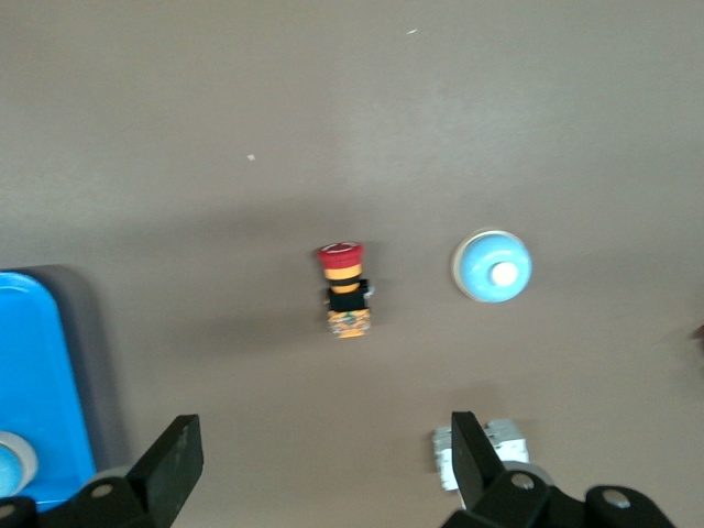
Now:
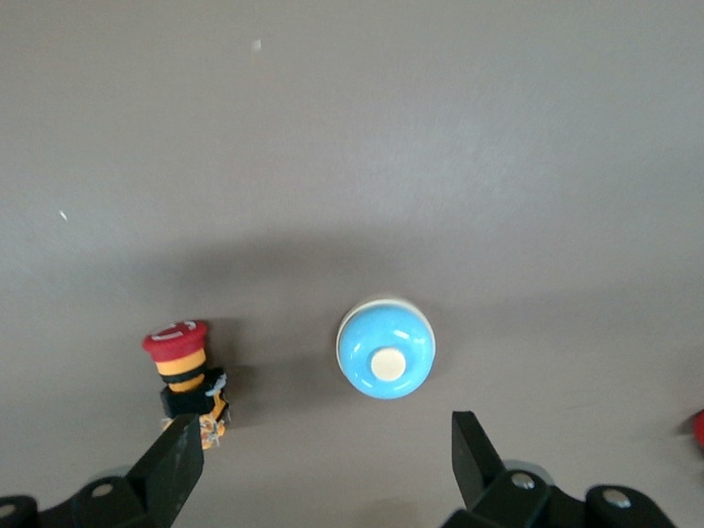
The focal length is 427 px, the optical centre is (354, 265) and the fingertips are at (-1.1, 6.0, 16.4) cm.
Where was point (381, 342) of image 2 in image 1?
[499, 258]
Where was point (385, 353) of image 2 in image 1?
[502, 266]
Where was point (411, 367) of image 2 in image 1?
[519, 277]
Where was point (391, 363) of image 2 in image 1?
[506, 273]
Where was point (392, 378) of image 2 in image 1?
[506, 284]
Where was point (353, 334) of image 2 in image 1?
[475, 254]
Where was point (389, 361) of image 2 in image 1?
[505, 272]
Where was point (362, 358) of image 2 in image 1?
[483, 270]
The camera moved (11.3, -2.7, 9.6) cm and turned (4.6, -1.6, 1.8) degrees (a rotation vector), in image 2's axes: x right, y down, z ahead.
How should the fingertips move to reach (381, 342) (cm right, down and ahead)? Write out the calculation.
Same point in image 1: (499, 258)
Lens distortion: small
Without the rotation = (499, 258) rotated by (-4.6, 1.6, -1.8) degrees = (513, 288)
Shift in x = 513 - 381 = 132 px
Pixels from centre = 513 - 354 = 159 px
Depth = (focal length · move right - pixels from centre · move ahead) / shift = (427 · 11.3 - 159 · 9.6) / 132 = (4825.1 - 1526.4) / 132 = 3298.7 / 132 = 25.0 cm
Right of the camera = (x - centre x) · depth / focal length = (381 - 354) · 25.0 / 427 = 1.6 cm
Down from the camera = (y - centre y) · depth / focal length = (342 - 265) · 25.0 / 427 = 4.5 cm
Offset = (right, down, depth) - fingertips = (1.6, 4.5, 25.0) - (-1.1, 6.0, 16.4) = (2.7, -1.5, 8.6) cm
Would closing now pinch that exact spot? no
